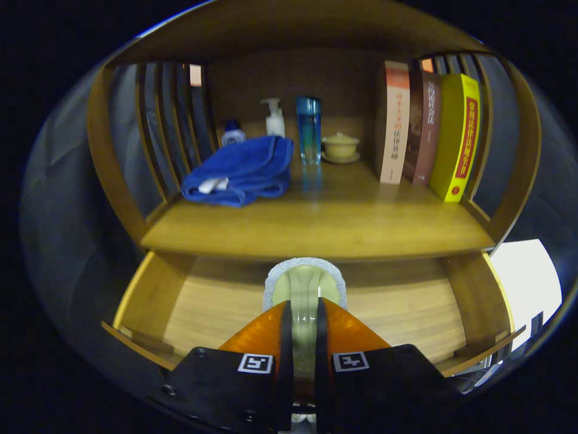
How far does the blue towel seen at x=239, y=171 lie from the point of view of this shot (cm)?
33.2 centimeters
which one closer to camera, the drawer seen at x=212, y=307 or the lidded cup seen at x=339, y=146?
The drawer
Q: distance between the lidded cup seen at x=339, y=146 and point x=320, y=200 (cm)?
20.2 centimeters
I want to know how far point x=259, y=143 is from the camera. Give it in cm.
37.4 centimeters
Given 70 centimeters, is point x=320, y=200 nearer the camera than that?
Yes
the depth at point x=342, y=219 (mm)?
281 millimeters
